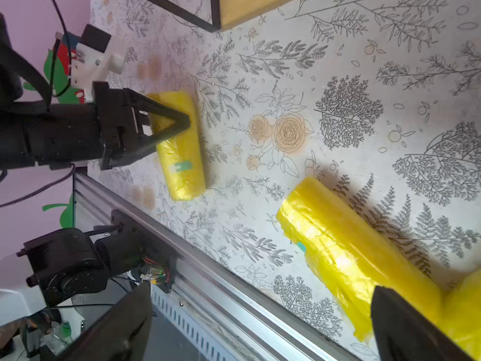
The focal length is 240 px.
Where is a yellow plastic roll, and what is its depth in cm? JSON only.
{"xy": [355, 261], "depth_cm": 18.5}
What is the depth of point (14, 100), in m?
0.21
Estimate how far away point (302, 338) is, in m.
0.27
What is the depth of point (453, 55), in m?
0.18
